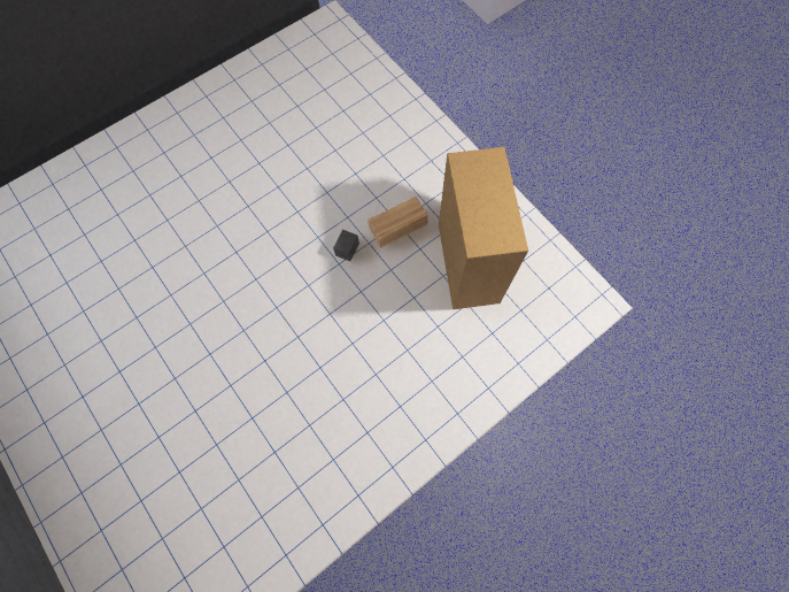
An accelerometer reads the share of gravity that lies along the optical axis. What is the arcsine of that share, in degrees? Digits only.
71
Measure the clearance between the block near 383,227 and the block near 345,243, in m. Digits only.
0.02
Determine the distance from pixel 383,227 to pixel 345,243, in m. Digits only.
0.06
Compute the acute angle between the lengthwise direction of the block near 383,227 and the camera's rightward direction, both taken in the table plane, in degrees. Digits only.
28
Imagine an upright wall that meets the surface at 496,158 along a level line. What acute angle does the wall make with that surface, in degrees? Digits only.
90
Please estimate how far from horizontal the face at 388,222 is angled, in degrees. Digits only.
0
